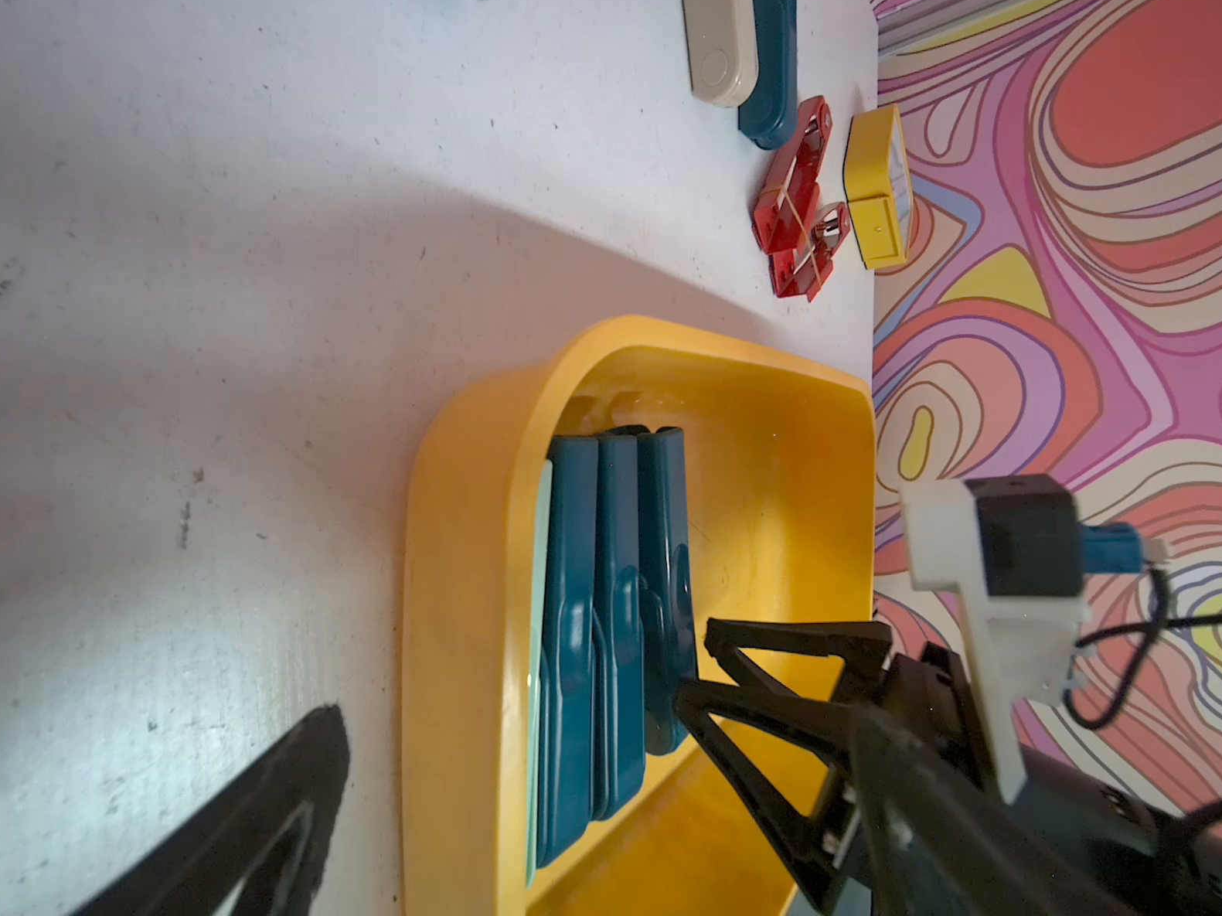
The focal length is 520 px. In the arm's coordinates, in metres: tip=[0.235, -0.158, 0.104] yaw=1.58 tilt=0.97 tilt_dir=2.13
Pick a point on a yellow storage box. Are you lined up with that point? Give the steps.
Yellow storage box: at (683, 872)
Spot straight below the gripper: (510, 700)
Gap right in the image ≈ 0.148 m
Gap up in the image ≈ -0.146 m
Image right, in the arm's axes = (cos(yaw), sin(yaw)) = (cos(1.58), sin(1.58)) = (-0.009, 1.000)
Image up, in the arm's axes = (-sin(yaw), cos(yaw)) = (-1.000, -0.009)
Move = gap right × image right + gap up × image up = 0.148 × (-0.009, 1.000) + (-0.146) × (-1.000, -0.009) = (0.145, 0.149) m
Target = tip + move = (0.235, -0.158) + (0.145, 0.149) = (0.380, -0.009) m
Distance to move = √(0.145² + 0.149²) = 0.208 m
Lined up (within 0.02 m)? 0.208 ≥ 0.02, so no
